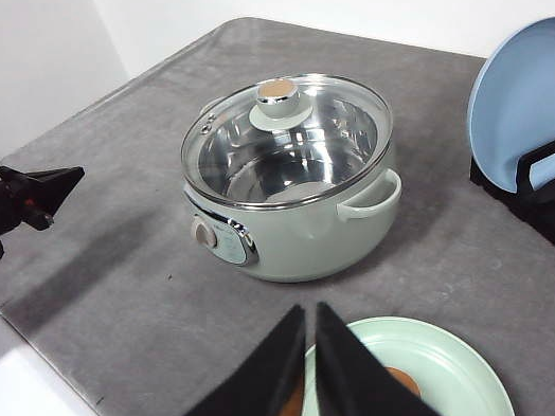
Query: Along the viewing direction, how far away is the surface at (400, 371)? (Unit: cm) Just the number.
Result: 44.8
Query: Looking at this photo, is the surface at (200, 69) or the surface at (536, 128) farther from where the picture was taken?
Result: surface at (200, 69)
Query: farther from camera: the surface at (458, 100) or the surface at (87, 74)?
Result: surface at (87, 74)
Query: Estimate the extra distance from the camera to the surface at (166, 36) compared with the surface at (414, 285). (Unit: cm) Just the number.
Result: 91.9
Query: Calculate the distance from the surface at (400, 371) to the surface at (200, 69). (Unit: cm) Just the number.
Result: 75.7
